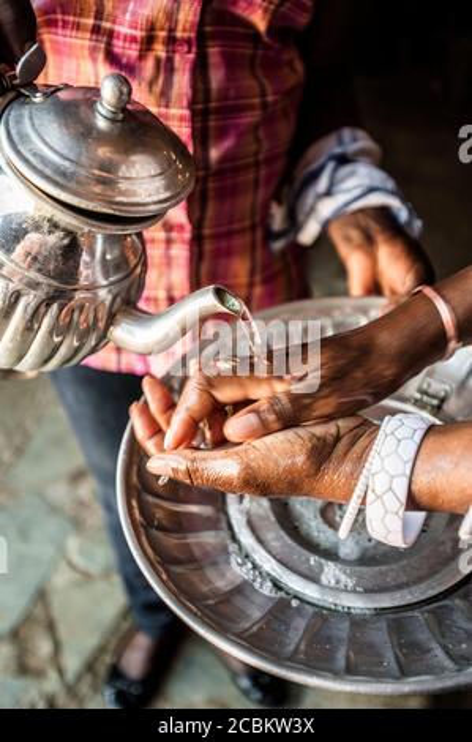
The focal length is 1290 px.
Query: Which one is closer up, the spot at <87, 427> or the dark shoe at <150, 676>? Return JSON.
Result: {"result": "spot at <87, 427>"}
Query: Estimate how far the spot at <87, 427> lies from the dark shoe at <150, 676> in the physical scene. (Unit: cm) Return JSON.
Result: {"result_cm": 63}
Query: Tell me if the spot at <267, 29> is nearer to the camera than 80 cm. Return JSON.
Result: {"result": false}
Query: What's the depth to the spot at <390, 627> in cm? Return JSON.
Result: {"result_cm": 159}
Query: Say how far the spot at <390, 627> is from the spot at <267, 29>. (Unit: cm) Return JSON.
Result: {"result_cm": 82}
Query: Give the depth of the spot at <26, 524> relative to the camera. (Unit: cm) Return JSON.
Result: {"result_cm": 280}
